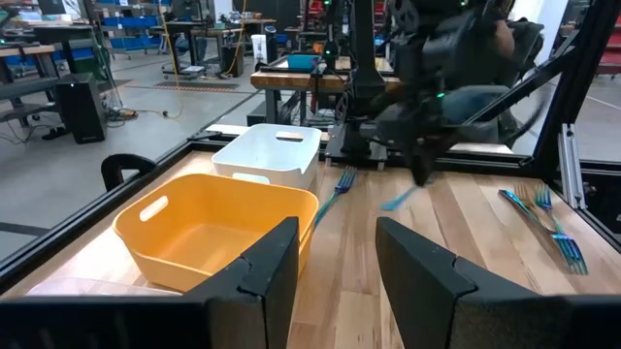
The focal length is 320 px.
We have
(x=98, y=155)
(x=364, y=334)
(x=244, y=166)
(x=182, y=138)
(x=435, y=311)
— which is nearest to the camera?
(x=435, y=311)

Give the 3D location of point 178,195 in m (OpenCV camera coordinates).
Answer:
(-0.180, 0.025, 0.421)

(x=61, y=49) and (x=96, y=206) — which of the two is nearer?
(x=96, y=206)

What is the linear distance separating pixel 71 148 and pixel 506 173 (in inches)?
136.50

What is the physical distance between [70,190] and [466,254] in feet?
8.609

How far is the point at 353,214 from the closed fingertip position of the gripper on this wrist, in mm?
389

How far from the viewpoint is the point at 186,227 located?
43.6 centimetres

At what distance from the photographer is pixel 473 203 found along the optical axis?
52.7cm

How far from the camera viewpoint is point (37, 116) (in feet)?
11.373

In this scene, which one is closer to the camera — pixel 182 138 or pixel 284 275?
pixel 284 275

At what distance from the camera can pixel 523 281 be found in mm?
370

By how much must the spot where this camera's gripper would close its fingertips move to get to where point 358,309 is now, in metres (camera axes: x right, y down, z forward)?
(0.039, 0.122, 0.223)

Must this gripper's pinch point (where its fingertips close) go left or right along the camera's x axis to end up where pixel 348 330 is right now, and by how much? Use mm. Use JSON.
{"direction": "right", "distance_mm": 26}

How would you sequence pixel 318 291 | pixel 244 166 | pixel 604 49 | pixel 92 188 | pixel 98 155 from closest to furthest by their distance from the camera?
pixel 318 291 → pixel 244 166 → pixel 604 49 → pixel 92 188 → pixel 98 155

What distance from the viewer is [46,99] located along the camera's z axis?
3.609 m

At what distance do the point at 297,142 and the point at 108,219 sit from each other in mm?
324

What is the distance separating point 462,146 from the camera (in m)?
0.713

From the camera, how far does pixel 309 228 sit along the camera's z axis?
33.9cm

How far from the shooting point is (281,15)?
4.711 m

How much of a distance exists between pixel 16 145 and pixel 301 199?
12.278ft

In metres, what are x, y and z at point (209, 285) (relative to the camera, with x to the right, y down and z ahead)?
(-0.020, 0.021, 0.061)

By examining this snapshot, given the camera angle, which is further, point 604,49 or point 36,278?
point 604,49

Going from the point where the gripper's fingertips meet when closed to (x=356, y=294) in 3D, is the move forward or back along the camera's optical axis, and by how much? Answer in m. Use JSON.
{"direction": "forward", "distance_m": 0.242}

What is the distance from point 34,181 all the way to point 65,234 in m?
2.575

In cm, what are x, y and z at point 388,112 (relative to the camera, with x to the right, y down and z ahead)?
(9.8, -8.3, 40.5)

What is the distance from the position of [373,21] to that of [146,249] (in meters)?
0.523

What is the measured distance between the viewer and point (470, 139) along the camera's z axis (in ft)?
1.268
